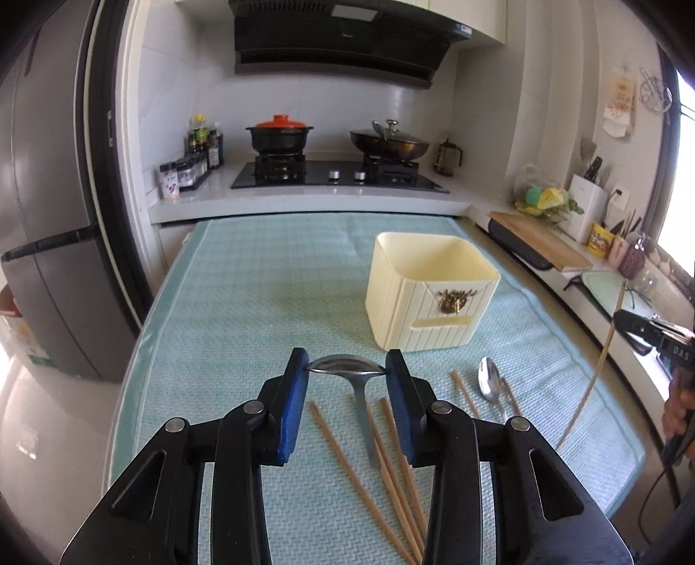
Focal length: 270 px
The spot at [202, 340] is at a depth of 346 mm.
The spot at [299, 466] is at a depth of 229 mm.
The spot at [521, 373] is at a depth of 340 mm.
